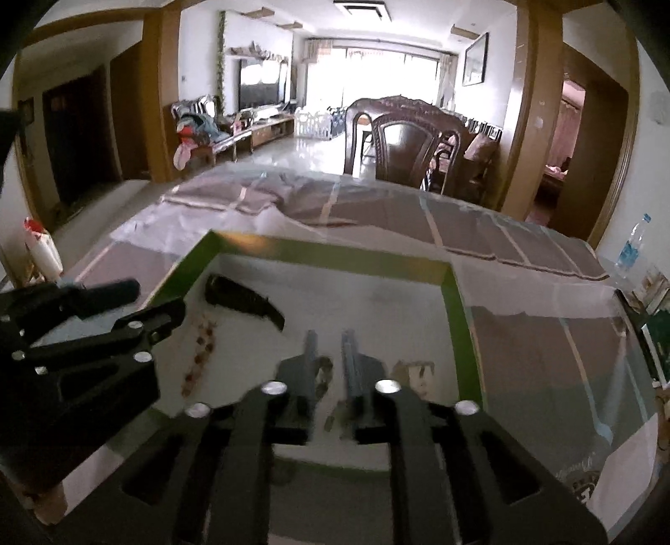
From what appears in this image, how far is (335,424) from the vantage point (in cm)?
18.6

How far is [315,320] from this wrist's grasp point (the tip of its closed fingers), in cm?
13.1

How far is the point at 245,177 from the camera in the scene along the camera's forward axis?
1.925 feet

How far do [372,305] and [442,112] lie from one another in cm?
82.0

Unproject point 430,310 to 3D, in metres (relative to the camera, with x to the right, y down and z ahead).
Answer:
(0.102, 0.039, 0.253)

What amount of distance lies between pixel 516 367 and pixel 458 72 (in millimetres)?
5756

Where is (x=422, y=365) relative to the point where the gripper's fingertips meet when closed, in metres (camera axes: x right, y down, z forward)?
(0.067, 0.033, 0.048)

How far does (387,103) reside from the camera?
29.66 inches

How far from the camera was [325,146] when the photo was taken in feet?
12.659

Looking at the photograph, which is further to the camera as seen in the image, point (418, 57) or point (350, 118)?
point (418, 57)

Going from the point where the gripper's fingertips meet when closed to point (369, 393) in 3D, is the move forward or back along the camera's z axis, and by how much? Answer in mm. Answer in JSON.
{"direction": "back", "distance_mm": 49}

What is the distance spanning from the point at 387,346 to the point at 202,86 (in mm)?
3872

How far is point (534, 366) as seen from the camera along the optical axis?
0.233m

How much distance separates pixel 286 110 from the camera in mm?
4431

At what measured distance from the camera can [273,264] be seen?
288 millimetres

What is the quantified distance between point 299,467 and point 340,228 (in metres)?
0.350

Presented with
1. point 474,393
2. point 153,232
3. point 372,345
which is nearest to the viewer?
point 474,393

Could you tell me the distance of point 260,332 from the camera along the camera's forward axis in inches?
9.98

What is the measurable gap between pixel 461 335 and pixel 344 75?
5973 millimetres

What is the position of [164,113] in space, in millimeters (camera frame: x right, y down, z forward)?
(-1934, -1831, 2095)

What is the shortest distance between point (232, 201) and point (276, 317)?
333mm

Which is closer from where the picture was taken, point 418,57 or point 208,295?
point 208,295

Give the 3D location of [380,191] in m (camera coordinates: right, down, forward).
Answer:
(0.112, -0.186, 0.568)

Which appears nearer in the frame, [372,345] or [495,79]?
[372,345]

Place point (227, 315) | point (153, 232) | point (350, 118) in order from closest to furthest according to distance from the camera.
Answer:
point (227, 315)
point (153, 232)
point (350, 118)

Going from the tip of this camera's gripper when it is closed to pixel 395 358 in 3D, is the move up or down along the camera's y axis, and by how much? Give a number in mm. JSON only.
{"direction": "down", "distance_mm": 42}

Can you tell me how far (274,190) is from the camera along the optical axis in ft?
1.741
